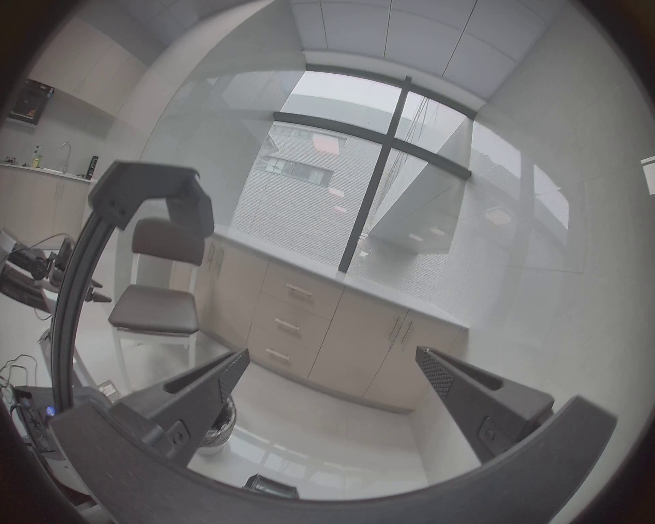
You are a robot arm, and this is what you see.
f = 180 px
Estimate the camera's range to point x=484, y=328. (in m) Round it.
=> 0.73 meters.
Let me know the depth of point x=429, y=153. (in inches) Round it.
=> 51 inches.
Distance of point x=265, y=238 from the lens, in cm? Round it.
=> 157 centimeters.
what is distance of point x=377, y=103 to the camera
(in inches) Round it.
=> 53 inches.
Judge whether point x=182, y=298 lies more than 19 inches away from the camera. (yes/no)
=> Yes.
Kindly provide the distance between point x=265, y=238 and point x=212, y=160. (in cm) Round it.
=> 81 centimeters.
